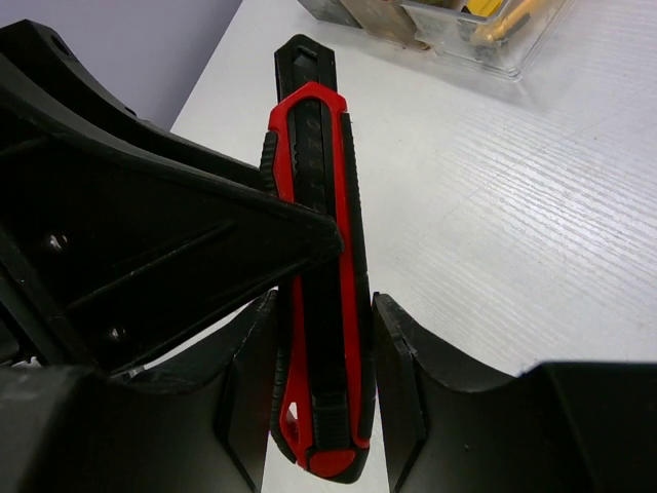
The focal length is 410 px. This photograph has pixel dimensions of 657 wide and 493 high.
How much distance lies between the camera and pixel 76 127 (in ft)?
0.32

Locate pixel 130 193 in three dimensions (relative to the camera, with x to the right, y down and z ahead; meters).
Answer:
(-0.050, -0.013, 0.103)

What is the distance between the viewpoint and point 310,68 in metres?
0.13

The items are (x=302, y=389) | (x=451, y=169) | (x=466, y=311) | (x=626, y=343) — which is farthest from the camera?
(x=451, y=169)

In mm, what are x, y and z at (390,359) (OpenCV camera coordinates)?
(16, 27, 96)

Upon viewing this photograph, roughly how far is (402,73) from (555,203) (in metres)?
0.17

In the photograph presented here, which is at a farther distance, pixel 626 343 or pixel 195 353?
pixel 626 343

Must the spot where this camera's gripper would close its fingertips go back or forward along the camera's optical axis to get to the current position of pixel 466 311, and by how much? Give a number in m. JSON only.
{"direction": "forward", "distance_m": 0.105}

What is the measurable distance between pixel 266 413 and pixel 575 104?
25.4cm

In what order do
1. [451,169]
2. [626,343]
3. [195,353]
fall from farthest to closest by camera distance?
[451,169], [626,343], [195,353]

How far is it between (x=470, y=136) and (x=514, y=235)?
0.08 m

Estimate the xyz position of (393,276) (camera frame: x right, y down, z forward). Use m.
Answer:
(0.049, 0.023, 0.291)

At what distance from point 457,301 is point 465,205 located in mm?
64

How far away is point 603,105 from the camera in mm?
237

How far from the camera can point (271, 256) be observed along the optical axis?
0.400 feet

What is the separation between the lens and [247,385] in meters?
0.09

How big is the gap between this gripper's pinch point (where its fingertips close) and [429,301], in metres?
0.14

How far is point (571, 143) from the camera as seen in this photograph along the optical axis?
0.24 metres

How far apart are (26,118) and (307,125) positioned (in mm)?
77

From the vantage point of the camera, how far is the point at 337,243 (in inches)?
5.05

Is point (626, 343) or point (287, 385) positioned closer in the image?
point (287, 385)

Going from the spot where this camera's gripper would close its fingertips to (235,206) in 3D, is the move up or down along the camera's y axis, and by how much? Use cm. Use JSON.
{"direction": "up", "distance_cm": 3.1}

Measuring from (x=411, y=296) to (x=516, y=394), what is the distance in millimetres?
245

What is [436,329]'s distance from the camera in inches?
10.35

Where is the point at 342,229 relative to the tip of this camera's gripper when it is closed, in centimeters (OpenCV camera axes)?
(0.6, -2.6, -1.4)

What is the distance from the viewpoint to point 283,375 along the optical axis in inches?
5.25

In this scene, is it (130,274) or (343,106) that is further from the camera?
(343,106)
